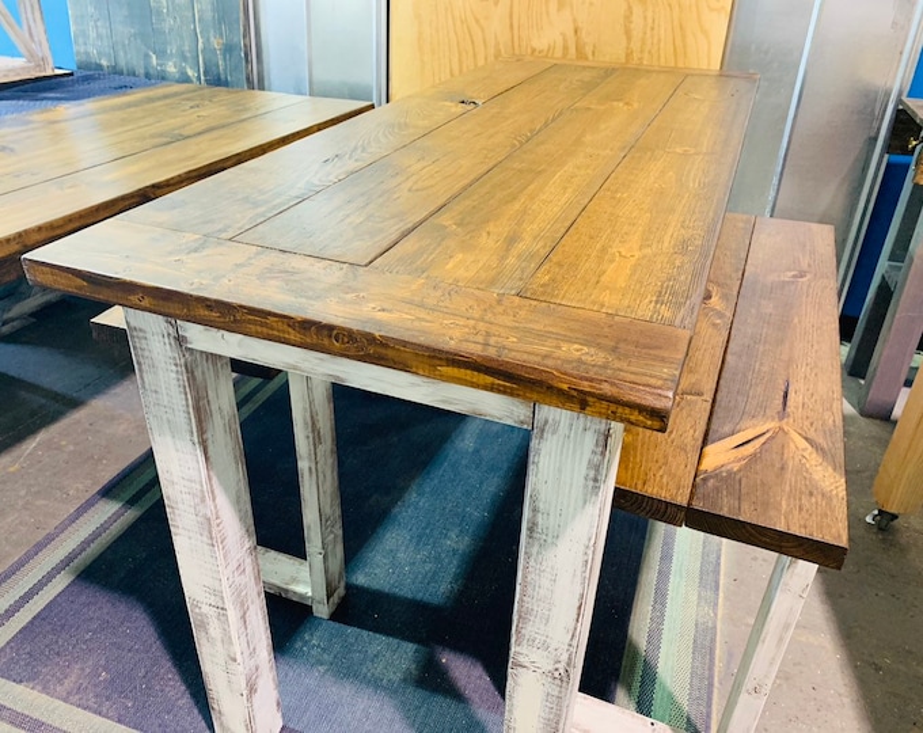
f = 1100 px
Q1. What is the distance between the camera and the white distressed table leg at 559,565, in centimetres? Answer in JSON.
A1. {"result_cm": 139.1}

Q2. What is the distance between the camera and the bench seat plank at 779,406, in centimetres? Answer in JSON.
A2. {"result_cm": 163.7}

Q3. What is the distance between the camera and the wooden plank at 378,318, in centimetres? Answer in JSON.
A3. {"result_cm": 127.6}

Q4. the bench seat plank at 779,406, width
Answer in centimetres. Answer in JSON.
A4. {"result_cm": 18.7}

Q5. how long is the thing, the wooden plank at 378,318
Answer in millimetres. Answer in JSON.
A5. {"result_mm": 768}

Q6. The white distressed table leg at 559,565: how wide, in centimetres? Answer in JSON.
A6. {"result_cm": 10.0}

